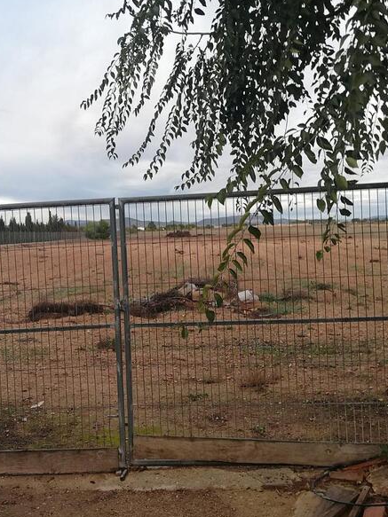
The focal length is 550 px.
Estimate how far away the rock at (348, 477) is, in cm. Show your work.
Edges: (329, 475), (363, 478)
Actual size ≈ 27.5 cm
Size in pixels = √((363 - 329)² + (478 - 475)²) = 34 px
Distance from the camera = focal length · actual size / size in pixels = 550 · 27.5 / 34 = 444.9 cm
